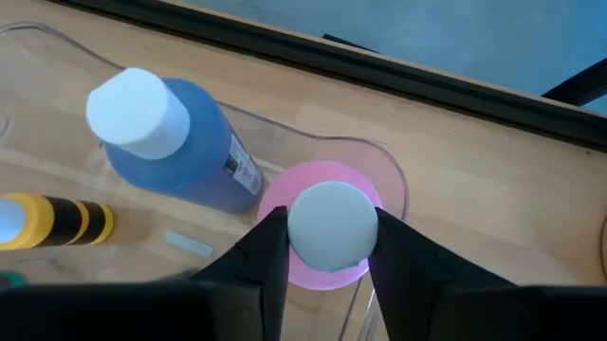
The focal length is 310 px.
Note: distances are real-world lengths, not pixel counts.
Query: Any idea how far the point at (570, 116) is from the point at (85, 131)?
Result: 419 millimeters
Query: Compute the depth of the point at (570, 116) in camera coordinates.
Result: 256 millimeters
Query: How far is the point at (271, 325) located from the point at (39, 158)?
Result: 302 millimeters
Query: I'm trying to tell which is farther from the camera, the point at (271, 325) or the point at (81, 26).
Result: The point at (81, 26)
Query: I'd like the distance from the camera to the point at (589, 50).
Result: 1117 millimeters
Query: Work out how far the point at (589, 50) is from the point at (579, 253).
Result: 1295 millimeters
